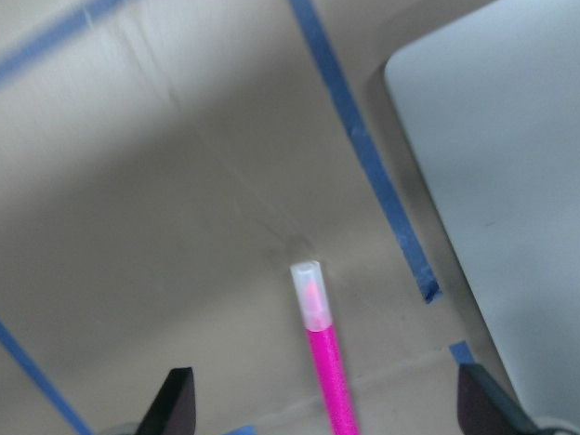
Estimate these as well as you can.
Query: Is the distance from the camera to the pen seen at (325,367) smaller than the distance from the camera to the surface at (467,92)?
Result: no
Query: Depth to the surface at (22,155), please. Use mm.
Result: It's about 229 millimeters away.
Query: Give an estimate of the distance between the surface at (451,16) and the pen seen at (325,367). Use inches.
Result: About 7.7 inches.
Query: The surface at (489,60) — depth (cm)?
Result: The depth is 19.8 centimeters.
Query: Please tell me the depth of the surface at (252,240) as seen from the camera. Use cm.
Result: The surface at (252,240) sits about 23.7 centimeters away.
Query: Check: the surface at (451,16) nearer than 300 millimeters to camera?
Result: yes
